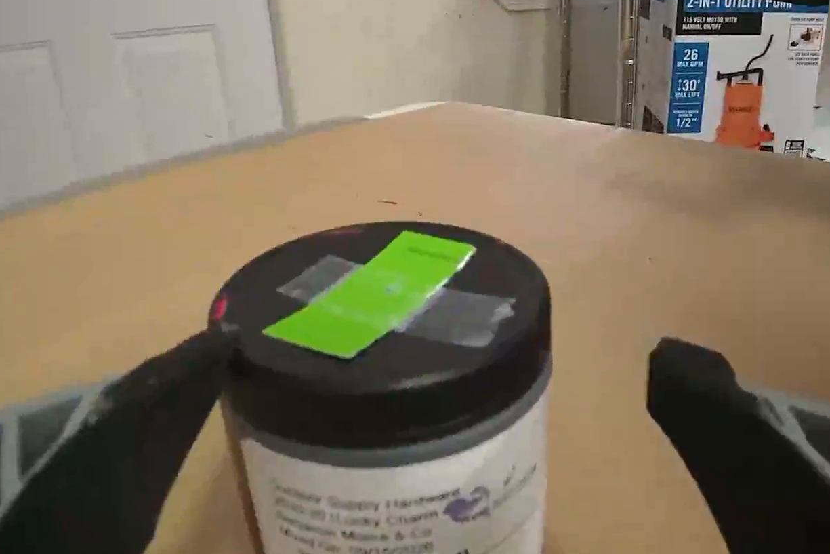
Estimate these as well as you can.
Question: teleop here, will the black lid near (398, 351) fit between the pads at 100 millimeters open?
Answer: Yes

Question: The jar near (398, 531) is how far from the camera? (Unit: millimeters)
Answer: That's 117 millimeters.

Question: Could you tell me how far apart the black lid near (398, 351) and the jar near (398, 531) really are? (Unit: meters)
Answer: Around 0.034 meters, point to point.

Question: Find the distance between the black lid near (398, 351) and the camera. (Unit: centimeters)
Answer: Close to 11.6 centimeters.

